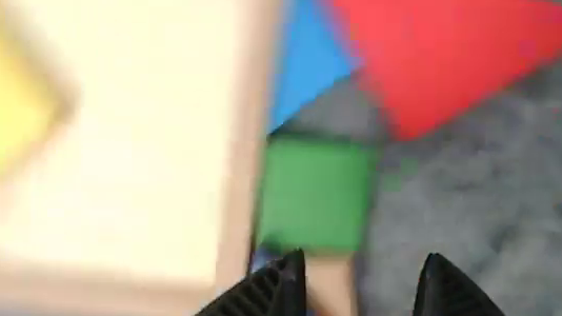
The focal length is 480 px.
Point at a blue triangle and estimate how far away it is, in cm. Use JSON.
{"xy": [316, 59], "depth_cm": 15.1}
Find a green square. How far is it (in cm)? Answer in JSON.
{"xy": [318, 181], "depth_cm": 15.7}
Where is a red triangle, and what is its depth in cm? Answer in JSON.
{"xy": [442, 39], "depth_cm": 15.1}
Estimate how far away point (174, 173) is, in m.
0.162
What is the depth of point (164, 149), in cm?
15.9
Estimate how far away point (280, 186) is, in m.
0.157
